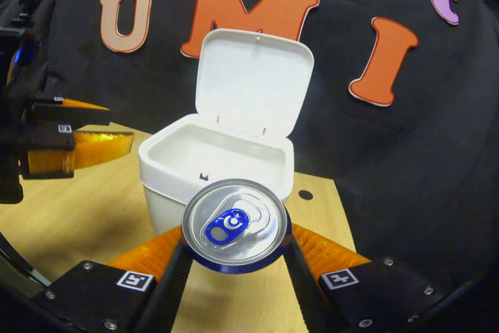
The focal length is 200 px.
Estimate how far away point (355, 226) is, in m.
0.623
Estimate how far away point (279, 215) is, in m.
0.113
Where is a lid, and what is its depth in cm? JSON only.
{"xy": [254, 63], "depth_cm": 31.1}
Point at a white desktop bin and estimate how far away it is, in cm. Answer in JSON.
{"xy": [222, 144], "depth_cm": 38.5}
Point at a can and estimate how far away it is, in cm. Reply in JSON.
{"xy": [236, 227], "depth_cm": 10.7}
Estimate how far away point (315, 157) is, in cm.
64.4
